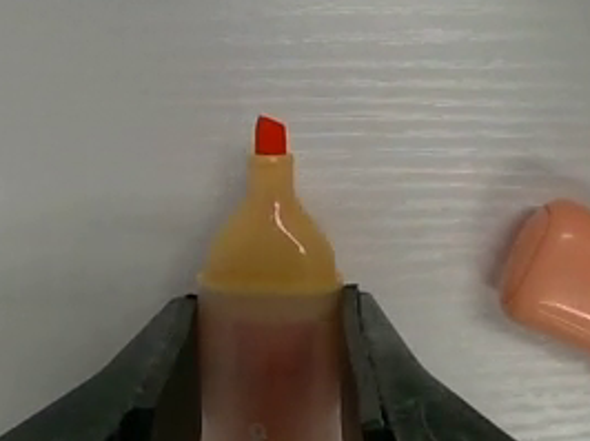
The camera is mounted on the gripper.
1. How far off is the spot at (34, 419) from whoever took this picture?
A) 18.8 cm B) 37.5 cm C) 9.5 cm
C)
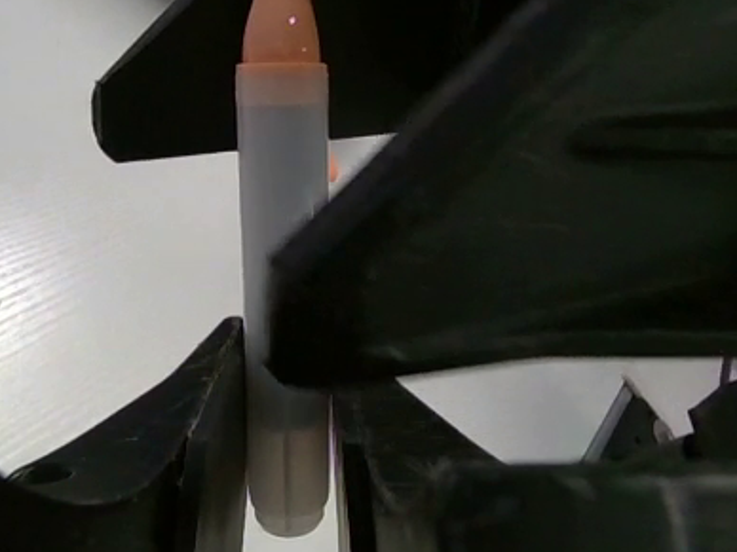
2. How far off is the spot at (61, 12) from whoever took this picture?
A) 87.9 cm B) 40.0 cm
B)
